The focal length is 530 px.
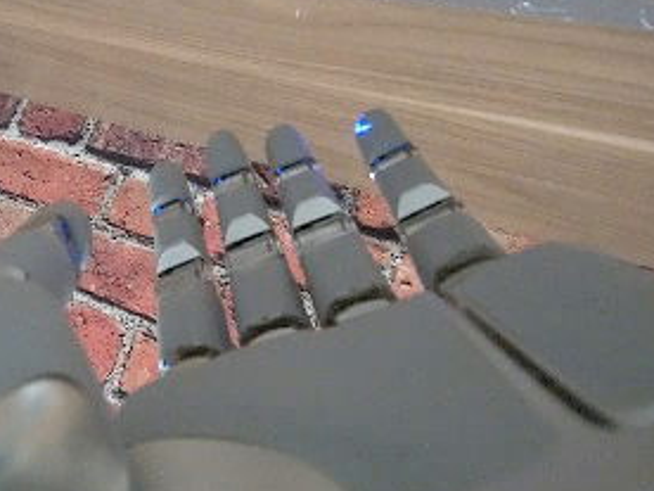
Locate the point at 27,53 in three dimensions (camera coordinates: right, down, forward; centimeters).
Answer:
(-27.4, -16.4, 42.5)

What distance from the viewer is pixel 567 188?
0.40 meters

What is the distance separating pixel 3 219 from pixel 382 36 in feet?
1.48

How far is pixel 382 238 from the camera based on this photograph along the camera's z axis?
49.9 centimetres

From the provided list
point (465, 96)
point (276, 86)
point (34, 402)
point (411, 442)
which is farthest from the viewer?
point (276, 86)

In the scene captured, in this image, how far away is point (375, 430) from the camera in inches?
2.62

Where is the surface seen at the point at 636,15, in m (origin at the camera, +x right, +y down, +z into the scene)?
(0.115, -0.084, 0.246)

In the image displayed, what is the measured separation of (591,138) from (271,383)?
310 mm

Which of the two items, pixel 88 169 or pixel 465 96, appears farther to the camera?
pixel 88 169

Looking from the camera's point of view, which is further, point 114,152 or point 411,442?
point 114,152

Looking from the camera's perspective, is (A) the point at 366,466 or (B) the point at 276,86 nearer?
(A) the point at 366,466

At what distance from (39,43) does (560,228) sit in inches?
17.32

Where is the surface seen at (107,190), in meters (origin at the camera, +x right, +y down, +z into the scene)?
(-0.231, -0.052, 0.521)

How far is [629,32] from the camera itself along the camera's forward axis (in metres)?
0.26

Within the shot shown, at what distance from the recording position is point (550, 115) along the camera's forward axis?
0.32 m

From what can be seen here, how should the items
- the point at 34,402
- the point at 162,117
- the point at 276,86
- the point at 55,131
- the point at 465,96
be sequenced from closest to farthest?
the point at 34,402 → the point at 465,96 → the point at 276,86 → the point at 162,117 → the point at 55,131

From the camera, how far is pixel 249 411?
6.9cm

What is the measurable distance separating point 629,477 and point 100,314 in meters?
0.50

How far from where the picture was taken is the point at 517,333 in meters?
0.08

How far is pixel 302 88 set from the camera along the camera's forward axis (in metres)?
0.36

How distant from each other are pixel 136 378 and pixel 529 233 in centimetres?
35.2

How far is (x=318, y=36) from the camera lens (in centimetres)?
30.3

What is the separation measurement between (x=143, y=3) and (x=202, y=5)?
0.05 meters
